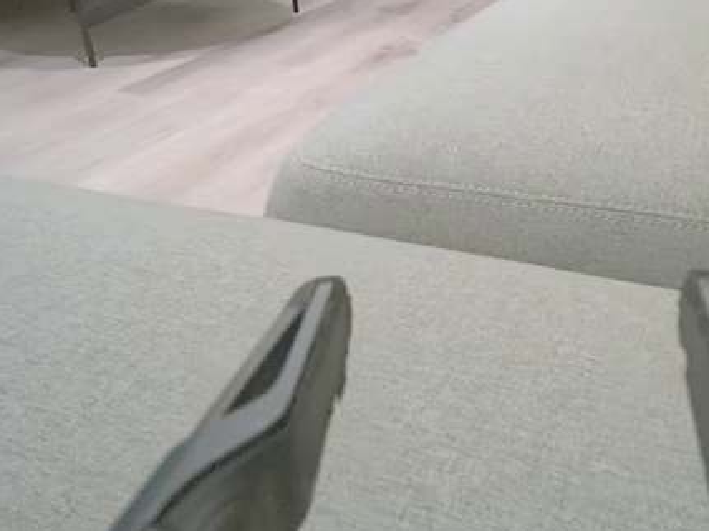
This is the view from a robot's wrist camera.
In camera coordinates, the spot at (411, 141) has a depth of 60.8 centimetres.
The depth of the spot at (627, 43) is 71.7 centimetres.
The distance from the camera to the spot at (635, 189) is 52.0 centimetres.
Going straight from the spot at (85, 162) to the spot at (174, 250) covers 121.9 centimetres.
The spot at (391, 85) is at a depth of 70.3 centimetres.
